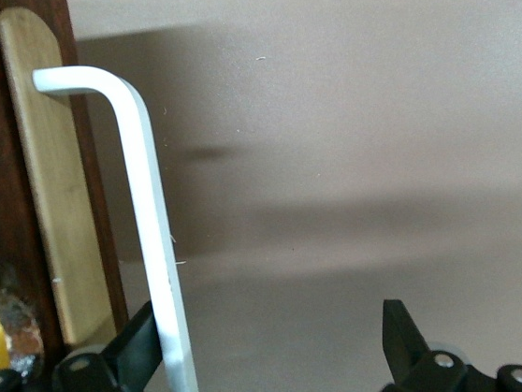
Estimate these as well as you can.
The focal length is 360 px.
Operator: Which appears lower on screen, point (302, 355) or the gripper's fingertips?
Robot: point (302, 355)
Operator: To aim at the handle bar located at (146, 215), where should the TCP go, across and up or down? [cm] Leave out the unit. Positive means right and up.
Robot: (-4.3, +5.0)
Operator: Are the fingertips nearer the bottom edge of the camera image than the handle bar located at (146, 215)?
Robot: yes
